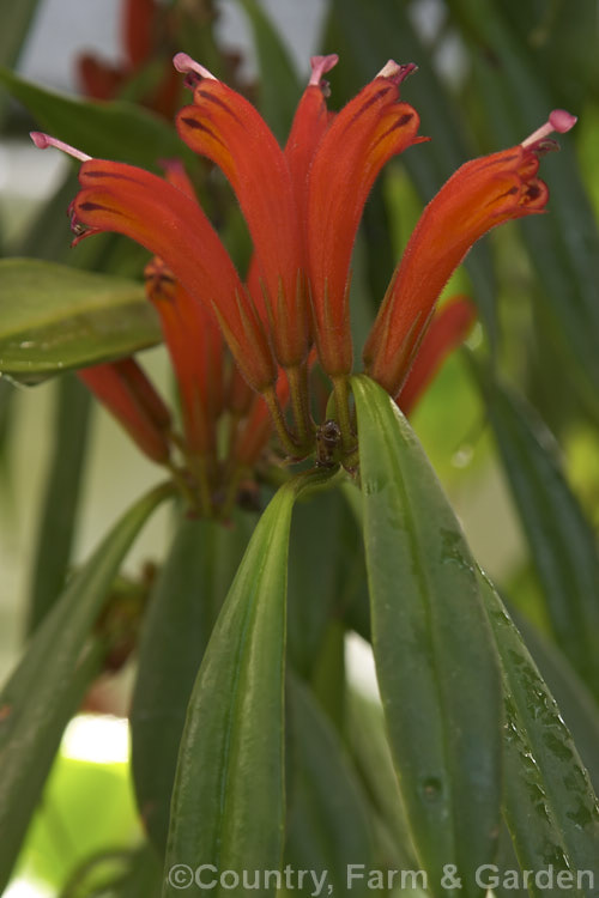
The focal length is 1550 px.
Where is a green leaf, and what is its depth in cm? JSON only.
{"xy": [176, 656], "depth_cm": 40.9}
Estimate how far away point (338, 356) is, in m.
0.328
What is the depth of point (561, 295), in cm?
50.0
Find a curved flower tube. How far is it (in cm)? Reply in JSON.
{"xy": [452, 242], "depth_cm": 32.3}
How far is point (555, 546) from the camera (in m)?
0.501
